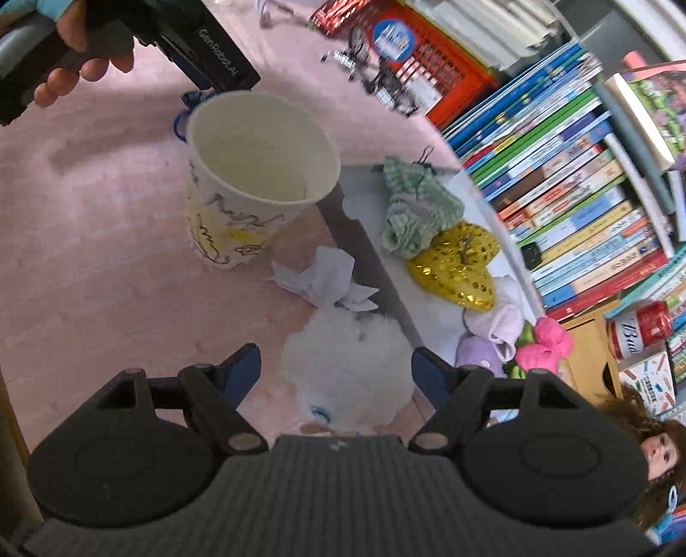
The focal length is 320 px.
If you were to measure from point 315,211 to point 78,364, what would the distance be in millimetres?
206

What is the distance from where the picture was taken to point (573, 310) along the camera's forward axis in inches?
15.82

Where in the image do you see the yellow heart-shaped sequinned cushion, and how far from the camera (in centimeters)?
(457,274), 26.2 centimeters

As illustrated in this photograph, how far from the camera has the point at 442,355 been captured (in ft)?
0.836

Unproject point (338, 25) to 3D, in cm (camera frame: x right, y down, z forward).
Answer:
(0.0, -42.8, 43.3)

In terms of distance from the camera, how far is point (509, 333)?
24.2 centimetres

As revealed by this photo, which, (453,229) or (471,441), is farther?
(453,229)

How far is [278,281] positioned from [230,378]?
114mm

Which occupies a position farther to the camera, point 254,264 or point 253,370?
point 254,264

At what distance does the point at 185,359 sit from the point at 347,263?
12.0cm

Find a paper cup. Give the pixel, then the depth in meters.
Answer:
(253, 176), 0.177 meters

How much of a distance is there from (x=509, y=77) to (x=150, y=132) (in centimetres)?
46.8

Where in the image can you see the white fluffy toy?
(347, 364)

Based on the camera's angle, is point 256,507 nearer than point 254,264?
Yes

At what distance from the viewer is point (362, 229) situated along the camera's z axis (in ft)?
0.736

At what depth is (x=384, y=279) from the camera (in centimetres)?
22.0

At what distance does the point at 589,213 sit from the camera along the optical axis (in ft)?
1.240

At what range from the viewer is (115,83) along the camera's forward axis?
201mm

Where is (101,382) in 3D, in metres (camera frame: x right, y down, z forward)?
(-0.128, 0.060, 0.131)

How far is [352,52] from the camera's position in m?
0.405
